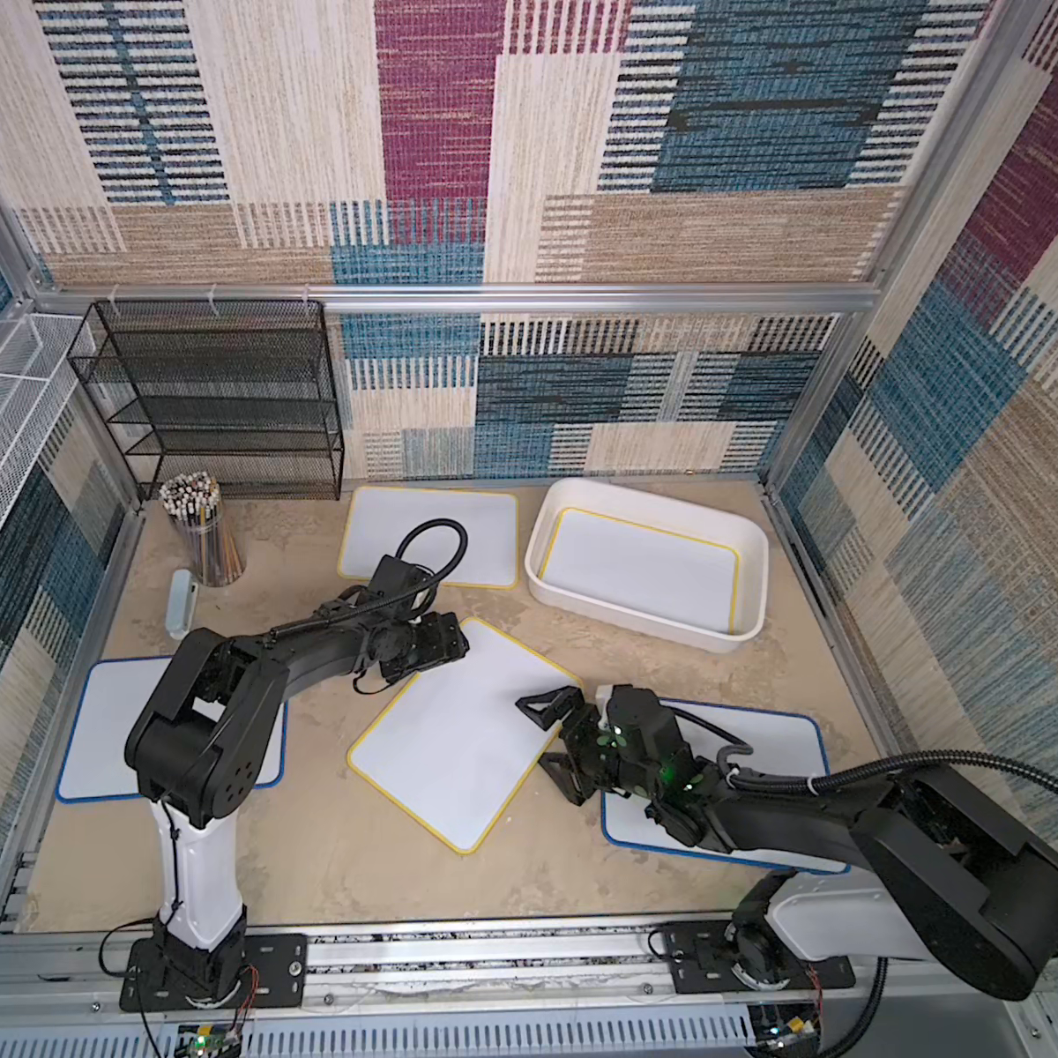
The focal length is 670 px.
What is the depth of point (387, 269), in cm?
95.1
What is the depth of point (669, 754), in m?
0.693
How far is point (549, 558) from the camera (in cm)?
111.4
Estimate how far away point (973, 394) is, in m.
0.809
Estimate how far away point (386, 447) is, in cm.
120.9
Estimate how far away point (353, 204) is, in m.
0.876
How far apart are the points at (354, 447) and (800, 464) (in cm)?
79.9
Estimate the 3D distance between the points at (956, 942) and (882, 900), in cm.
7.9
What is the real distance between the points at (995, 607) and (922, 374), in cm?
32.0
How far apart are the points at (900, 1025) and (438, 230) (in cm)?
107.7
